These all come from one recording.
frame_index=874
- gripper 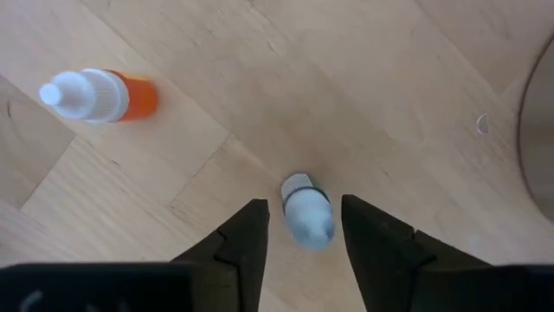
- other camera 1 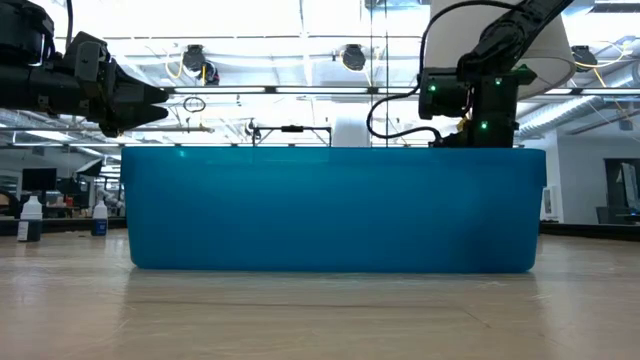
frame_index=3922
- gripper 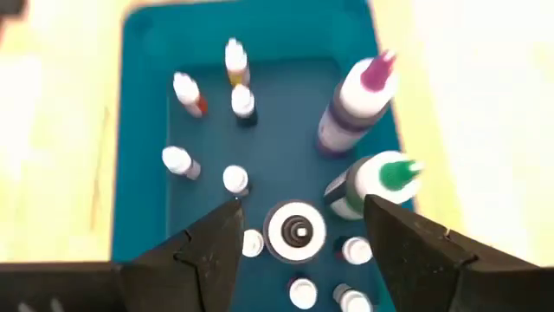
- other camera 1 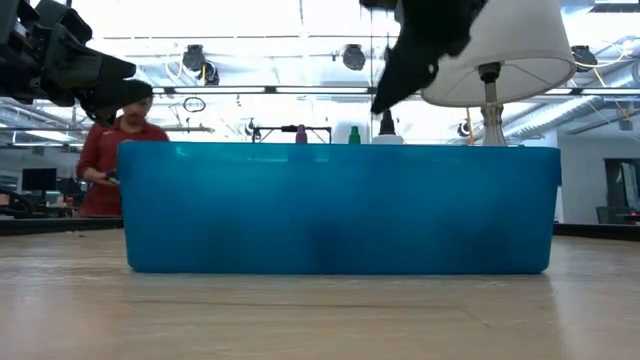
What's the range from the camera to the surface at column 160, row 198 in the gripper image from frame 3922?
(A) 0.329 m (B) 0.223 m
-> B
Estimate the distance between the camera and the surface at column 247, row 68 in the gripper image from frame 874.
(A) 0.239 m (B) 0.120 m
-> B
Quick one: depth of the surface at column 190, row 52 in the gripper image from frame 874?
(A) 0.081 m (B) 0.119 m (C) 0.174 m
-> B
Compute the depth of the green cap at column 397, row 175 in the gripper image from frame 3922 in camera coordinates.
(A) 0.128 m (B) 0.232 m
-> A
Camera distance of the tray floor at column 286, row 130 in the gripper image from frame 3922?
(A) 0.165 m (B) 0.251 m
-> B
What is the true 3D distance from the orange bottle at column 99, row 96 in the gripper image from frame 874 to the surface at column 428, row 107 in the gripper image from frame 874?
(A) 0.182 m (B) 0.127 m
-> B
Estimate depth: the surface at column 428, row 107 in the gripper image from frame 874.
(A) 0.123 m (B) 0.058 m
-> A
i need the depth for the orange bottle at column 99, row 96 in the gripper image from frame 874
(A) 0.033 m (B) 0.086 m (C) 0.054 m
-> B
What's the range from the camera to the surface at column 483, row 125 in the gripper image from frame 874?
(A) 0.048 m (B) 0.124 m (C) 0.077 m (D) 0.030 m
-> B
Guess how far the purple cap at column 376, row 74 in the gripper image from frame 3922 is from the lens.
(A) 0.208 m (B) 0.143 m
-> B
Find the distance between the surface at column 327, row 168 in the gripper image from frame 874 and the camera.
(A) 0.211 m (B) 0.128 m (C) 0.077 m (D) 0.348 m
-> B
